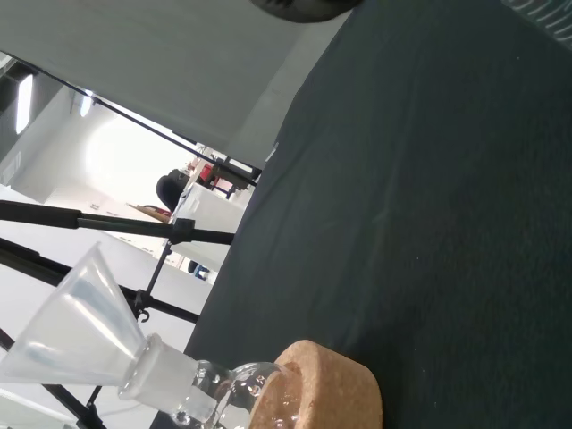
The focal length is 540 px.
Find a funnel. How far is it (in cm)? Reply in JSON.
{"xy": [84, 339], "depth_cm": 19.2}
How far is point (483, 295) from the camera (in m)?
0.191
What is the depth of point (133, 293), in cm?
103.7
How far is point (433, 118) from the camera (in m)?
0.319
